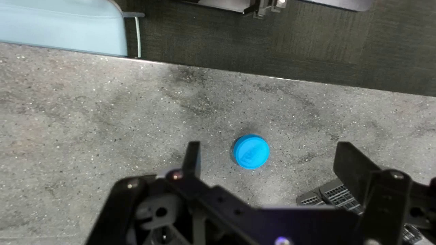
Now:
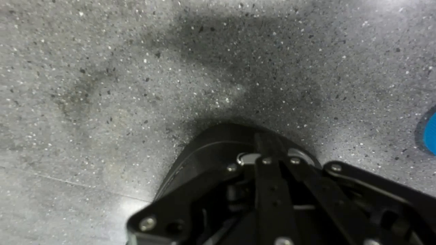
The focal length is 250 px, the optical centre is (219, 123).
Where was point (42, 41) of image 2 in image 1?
[38, 163]
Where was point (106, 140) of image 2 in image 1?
[78, 204]
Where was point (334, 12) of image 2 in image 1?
[169, 121]
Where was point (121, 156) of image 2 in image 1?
[88, 211]
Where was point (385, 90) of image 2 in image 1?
[207, 144]
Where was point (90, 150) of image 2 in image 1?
[69, 213]
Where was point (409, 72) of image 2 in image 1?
[212, 134]
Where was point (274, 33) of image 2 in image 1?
[148, 134]
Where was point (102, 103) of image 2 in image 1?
[73, 185]
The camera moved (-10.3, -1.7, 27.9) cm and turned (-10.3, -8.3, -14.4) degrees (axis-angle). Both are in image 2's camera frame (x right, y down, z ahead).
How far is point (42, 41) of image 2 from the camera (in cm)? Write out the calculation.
Match in image 1: (38, 163)
Lens distortion: small
Without the rotation = (38, 163) rotated by (10.3, 8.3, 14.4) degrees = (89, 79)
Shift in x = 89 - 42 = 47 px
Pixels from centre = 89 - 219 = -130 px
Depth = (focal length × move right - pixels from centre × move ahead) / shift = (250 × (-10.3) - (-130) × 27.9) / 47 = (-2575 - (-3627)) / 47 = 1052 / 47 = 22.4 cm
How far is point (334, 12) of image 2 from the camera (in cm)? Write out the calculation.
Match in image 1: (169, 121)
Lens distortion: small
Without the rotation = (169, 121) rotated by (10.3, 8.3, 14.4) degrees = (213, 68)
Shift in x = 213 - 334 = -121 px
Pixels from centre = 213 - 219 = -6 px
Depth = (focal length × move right - pixels from centre × move ahead) / shift = (250 × (-10.3) - (-6) × 27.9) / (-121) = (-2575 - (-167.4)) / (-121) = -2407.6 / (-121) = 19.9 cm
